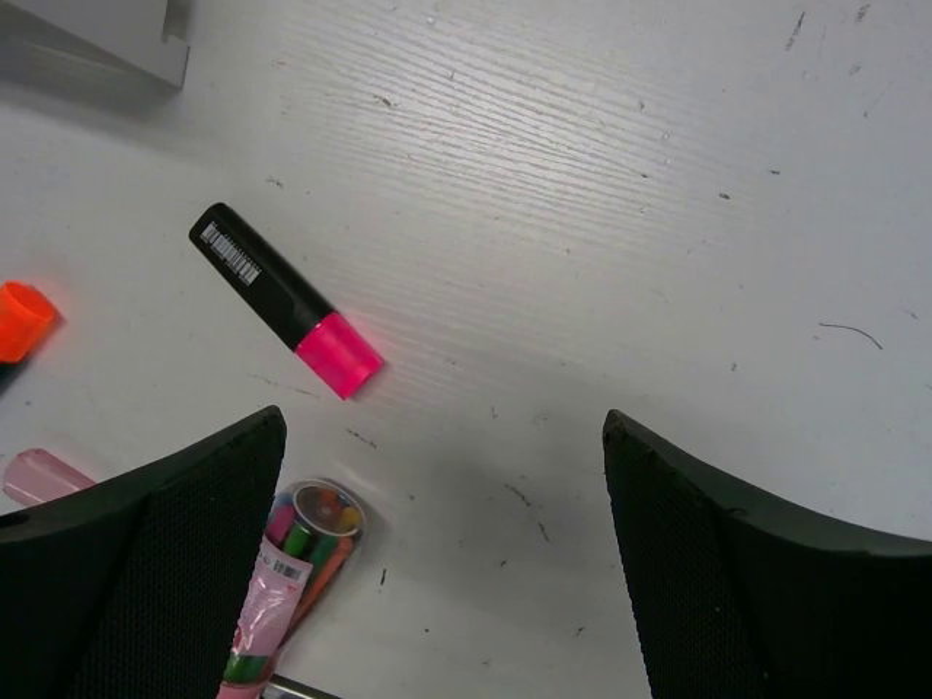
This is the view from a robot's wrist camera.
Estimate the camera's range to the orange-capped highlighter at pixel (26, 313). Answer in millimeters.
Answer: 269 mm
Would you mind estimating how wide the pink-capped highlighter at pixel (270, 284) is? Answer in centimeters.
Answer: 2.5 cm
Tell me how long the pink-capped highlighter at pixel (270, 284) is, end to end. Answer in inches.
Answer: 4.1 in
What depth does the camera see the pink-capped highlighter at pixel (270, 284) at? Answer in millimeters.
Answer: 255 mm
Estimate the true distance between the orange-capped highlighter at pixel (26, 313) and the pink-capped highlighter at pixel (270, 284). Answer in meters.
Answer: 0.123 m
